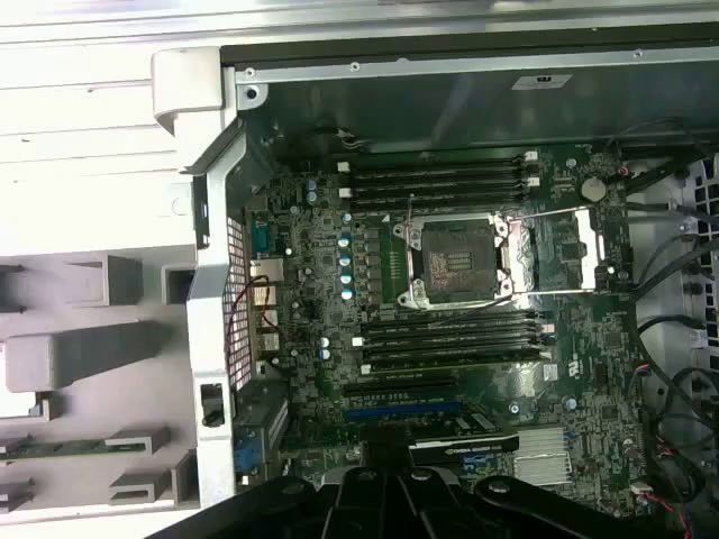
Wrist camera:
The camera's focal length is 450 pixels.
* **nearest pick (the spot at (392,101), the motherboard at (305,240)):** the spot at (392,101)
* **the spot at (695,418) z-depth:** 35.3 centimeters
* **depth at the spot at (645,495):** 35.4 centimeters
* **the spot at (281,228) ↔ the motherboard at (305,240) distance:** 2.1 centimeters
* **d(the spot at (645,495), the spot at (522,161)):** 28.6 centimeters
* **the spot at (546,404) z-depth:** 35.6 centimeters
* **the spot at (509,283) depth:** 35.4 centimeters
